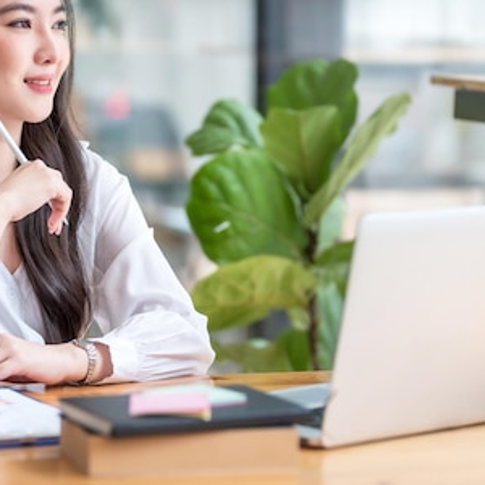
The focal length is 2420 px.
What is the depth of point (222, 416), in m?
2.31
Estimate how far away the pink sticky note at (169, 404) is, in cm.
230.5
